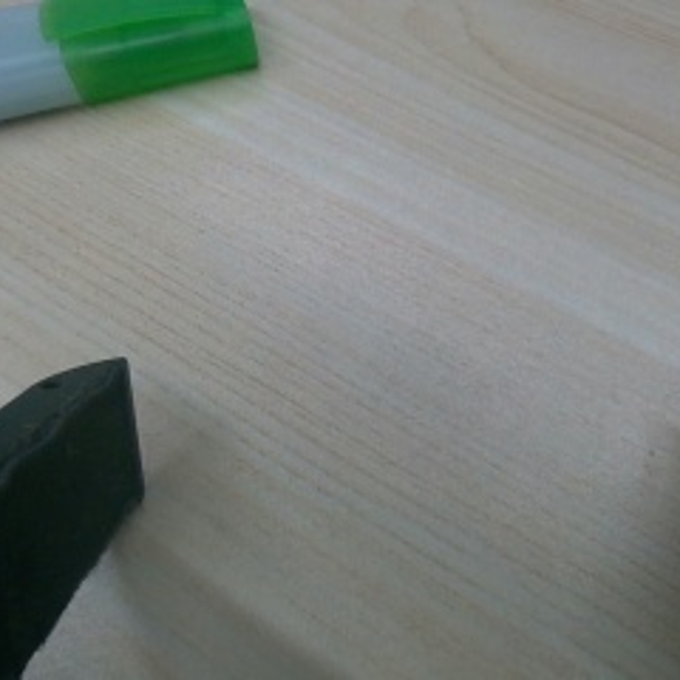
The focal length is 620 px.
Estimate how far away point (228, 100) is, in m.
0.14
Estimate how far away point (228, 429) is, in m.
0.10
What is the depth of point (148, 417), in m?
0.10
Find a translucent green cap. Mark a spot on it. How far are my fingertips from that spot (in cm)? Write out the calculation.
Where the fingertips would meet: at (430, 375), depth ≈ 11.2 cm
Translucent green cap: at (143, 46), depth ≈ 12.8 cm
Forward = object depth - fingertip depth = 12.8 - 11.2 = 1.6 cm
Right of the fingertips ≈ -5.9 cm
Down from the fingertips ≈ -6.8 cm
Total distance = sqrt(forward^2 + right^2 + down^2) = sqrt(1.6^2 + (-5.9)^2 + (-6.8)^2) = 9.1 cm
